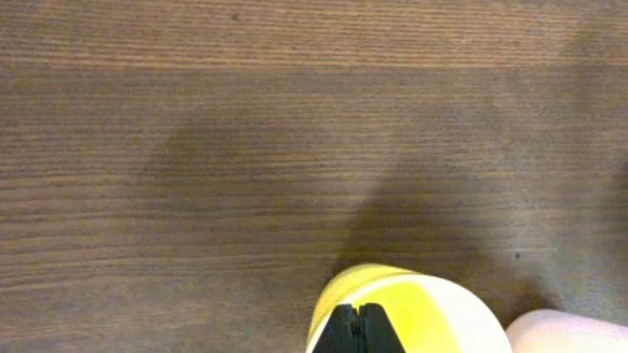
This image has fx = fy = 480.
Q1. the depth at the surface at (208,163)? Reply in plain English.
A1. The surface at (208,163) sits 24.8 cm from the camera.

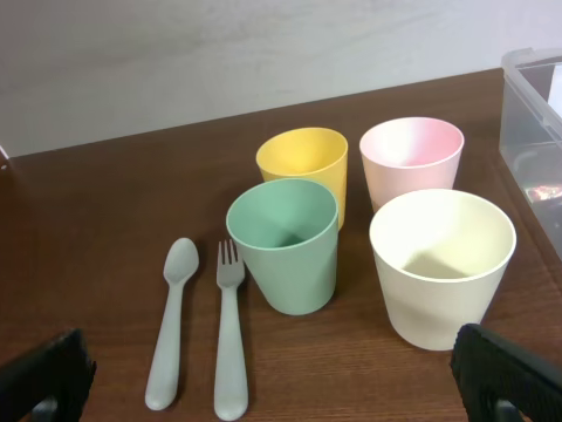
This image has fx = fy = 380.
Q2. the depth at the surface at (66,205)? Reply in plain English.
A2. The surface at (66,205) sits 50.4 cm from the camera.

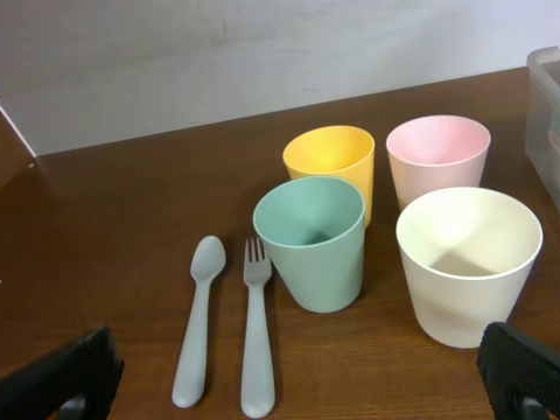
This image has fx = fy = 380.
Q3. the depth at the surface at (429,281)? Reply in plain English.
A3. The surface at (429,281) sits 20.1 cm from the camera.

